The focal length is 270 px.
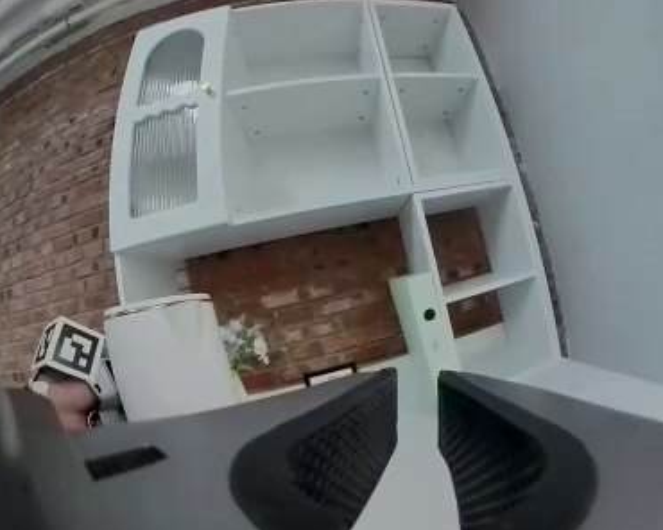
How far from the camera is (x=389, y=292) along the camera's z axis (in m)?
0.898

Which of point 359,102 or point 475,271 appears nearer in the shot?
point 359,102

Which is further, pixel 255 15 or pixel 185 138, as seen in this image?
pixel 255 15

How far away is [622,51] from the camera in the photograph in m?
0.324

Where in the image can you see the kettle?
(171,353)

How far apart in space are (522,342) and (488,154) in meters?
0.600

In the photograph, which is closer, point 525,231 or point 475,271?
point 525,231

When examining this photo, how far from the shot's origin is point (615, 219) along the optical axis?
535 mm

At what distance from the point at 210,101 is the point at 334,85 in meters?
0.309

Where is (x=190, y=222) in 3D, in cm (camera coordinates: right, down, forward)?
(-30.3, -8.4, 57.8)

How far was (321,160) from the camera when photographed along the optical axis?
2.758ft

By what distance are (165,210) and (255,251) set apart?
0.358m

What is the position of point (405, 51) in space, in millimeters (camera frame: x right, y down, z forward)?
(235, -823, 829)

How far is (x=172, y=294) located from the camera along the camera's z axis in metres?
0.811

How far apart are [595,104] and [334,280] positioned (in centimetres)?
104.8

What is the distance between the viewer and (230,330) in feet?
2.028

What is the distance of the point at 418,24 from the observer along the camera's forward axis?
27.35 inches

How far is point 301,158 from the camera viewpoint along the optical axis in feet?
2.767
